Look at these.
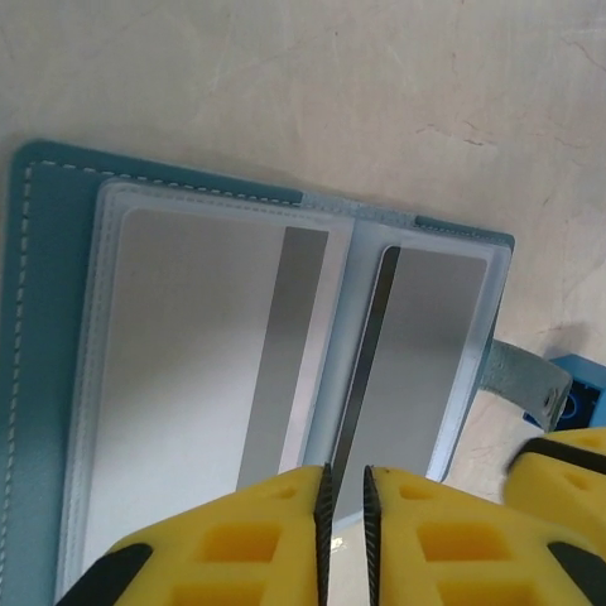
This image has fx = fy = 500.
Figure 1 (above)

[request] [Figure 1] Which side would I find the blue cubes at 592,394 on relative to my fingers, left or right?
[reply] Right.
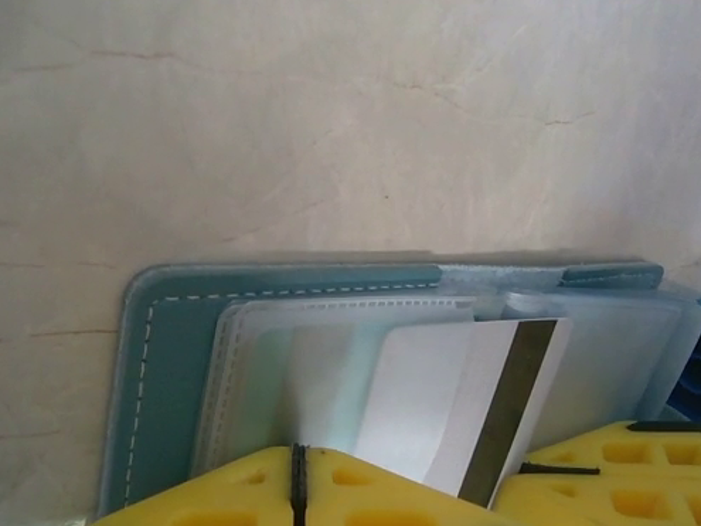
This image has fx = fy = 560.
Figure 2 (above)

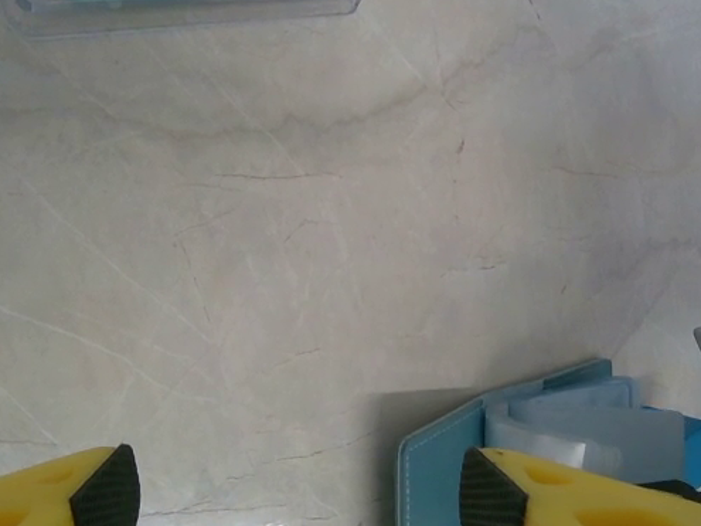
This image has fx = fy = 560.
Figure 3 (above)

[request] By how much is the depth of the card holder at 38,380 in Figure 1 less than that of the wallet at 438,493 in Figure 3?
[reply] 0.110 metres.
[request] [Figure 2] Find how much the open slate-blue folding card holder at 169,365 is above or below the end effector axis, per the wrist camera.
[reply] 0.026 metres up.
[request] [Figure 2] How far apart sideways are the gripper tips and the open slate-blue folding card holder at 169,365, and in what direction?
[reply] 0.018 metres to the left.
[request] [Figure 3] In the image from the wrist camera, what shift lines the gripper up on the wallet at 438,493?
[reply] 0.051 metres to the right, 0.090 metres down.
